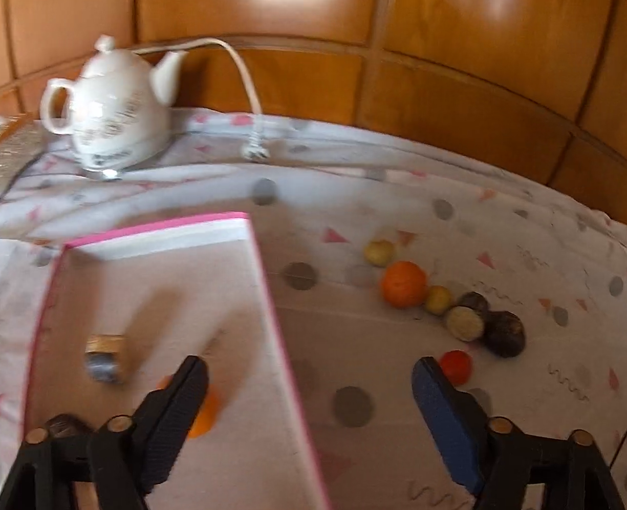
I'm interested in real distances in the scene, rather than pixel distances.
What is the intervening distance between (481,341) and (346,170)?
0.784 feet

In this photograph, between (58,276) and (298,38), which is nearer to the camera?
(58,276)

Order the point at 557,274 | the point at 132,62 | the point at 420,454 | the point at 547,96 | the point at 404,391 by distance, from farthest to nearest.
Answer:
the point at 547,96 > the point at 557,274 > the point at 132,62 > the point at 404,391 > the point at 420,454

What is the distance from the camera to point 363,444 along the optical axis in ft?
0.573

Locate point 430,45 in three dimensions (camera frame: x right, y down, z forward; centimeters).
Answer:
(16.8, -30.4, 35.8)

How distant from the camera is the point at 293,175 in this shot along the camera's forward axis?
13.45 inches

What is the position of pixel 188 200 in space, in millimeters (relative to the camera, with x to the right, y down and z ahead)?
(-134, -60, 317)

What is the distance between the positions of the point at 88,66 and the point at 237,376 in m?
0.433

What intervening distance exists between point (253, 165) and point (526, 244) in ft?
1.219

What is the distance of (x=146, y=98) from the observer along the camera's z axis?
1.094 ft

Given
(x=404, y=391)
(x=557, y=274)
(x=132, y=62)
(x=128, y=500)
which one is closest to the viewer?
(x=128, y=500)

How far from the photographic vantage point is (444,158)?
0.461m

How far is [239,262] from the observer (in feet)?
0.883

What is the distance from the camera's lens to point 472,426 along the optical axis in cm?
6.6

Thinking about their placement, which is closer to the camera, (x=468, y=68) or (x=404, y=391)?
(x=404, y=391)

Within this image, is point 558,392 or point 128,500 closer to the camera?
point 128,500

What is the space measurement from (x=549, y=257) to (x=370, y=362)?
0.324 m

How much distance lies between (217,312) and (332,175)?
0.205m

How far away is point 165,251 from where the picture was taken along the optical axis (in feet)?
0.881

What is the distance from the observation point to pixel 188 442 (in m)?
0.158

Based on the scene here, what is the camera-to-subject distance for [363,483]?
15.5 centimetres

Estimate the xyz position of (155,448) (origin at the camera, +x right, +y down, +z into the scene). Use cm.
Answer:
(-4.0, 4.8, 6.1)

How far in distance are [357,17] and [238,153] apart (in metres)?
0.262
